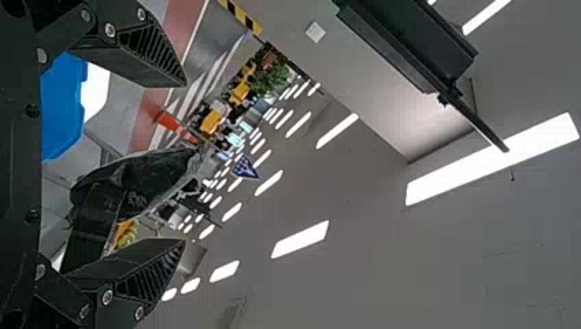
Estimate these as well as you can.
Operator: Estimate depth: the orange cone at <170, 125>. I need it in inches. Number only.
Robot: 203.4
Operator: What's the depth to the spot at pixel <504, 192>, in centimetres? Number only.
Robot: 188.4
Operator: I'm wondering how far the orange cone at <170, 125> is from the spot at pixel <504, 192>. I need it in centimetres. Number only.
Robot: 485.2
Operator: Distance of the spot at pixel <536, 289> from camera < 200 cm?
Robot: Yes
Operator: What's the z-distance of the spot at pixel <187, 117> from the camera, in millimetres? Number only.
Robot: 8209
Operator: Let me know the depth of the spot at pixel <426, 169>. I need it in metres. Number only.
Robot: 2.709
